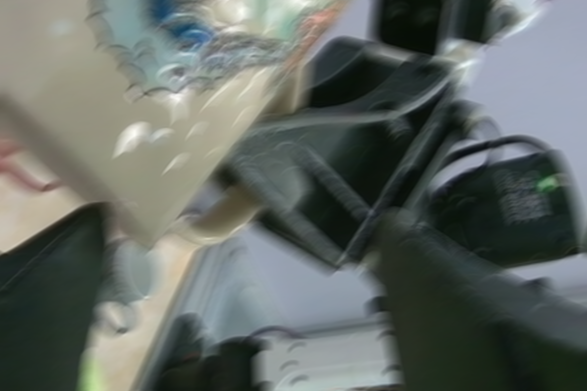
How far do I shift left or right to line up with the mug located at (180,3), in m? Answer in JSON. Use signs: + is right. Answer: {"right_m": -0.013}
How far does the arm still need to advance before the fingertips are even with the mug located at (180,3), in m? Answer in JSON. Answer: {"value_m": 0.029}
